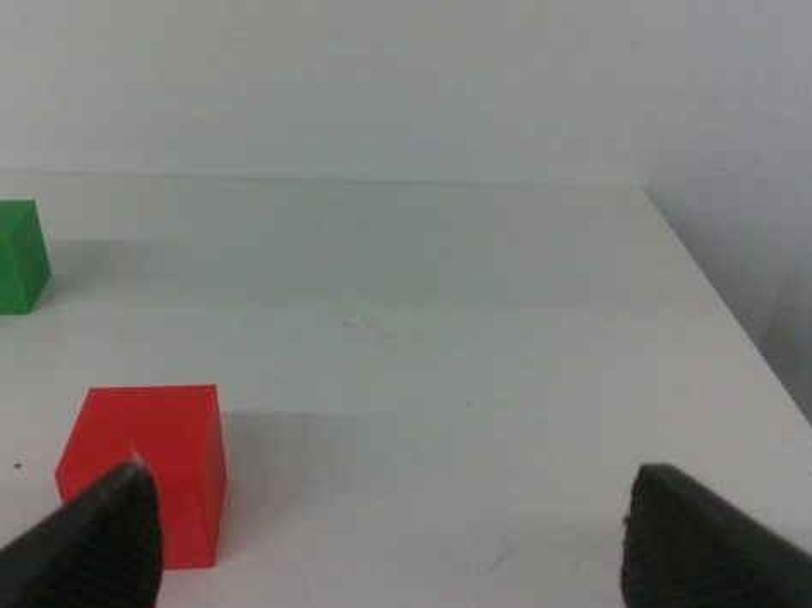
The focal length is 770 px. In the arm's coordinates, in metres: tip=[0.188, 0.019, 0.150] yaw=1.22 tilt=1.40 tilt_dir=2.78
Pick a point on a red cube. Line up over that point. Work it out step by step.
Red cube: at (179, 432)
Where the gripper would land: below the image
Gap right in the image: about -0.069 m
Gap up in the image: about 0.137 m
Image right, in the arm's axes = (cos(yaw), sin(yaw)) = (cos(1.22), sin(1.22)) = (0.344, 0.939)
Image up, in the arm's axes = (-sin(yaw), cos(yaw)) = (-0.939, 0.344)
Move = gap right * image right + gap up * image up = -0.069 * (0.344, 0.939) + 0.137 * (-0.939, 0.344) = (-0.152, -0.018) m
Goal = tip + move = (0.188, 0.019) + (-0.152, -0.018) = (0.036, 0.001) m
Length of the move = sqrt((-0.152)^2 + (-0.018)^2) = 0.153 m
Lined up before the move (within 0.02 m)? 0.153 >= 0.02, so no
